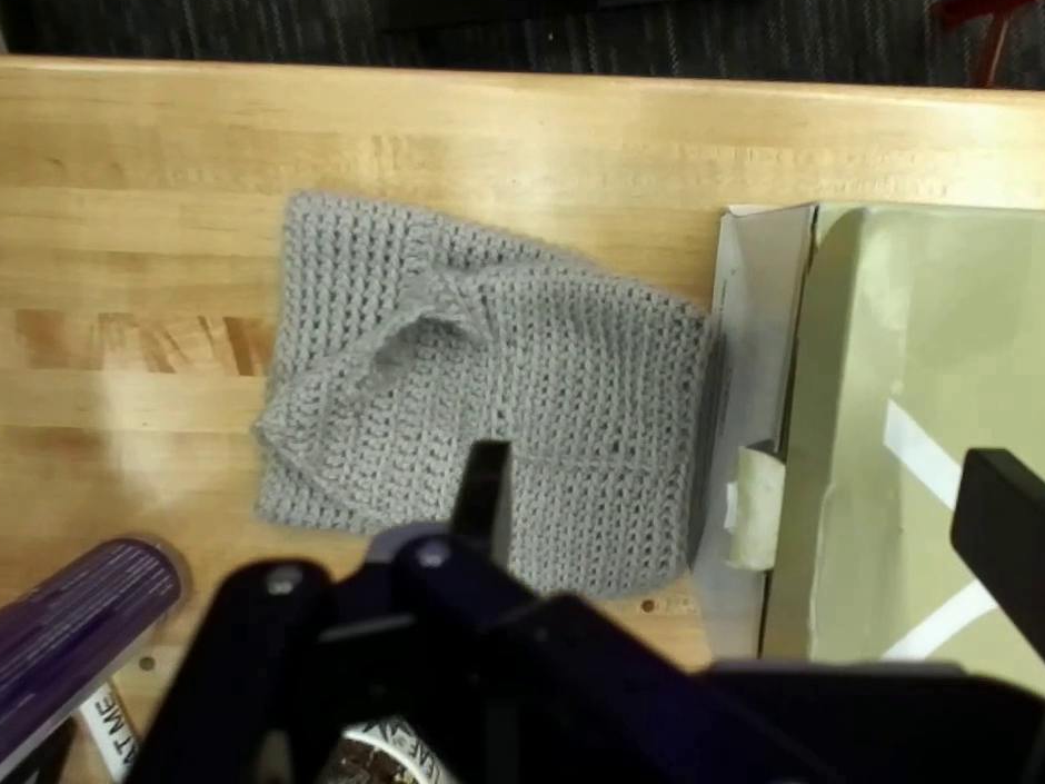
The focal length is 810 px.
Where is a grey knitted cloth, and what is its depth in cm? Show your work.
Position in the image: (460, 337)
Endpoints: (273, 367), (696, 432)
Span in the image = sqrt((696 - 273)^2 + (432 - 367)^2) = 428 px
True span: about 17.9 cm
Distance from the camera = focal length * true span / span in the image = 810 * 17.9 / 428 = 33.9 cm
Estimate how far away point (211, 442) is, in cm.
36.9
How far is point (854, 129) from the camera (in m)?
0.34
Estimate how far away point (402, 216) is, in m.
0.33
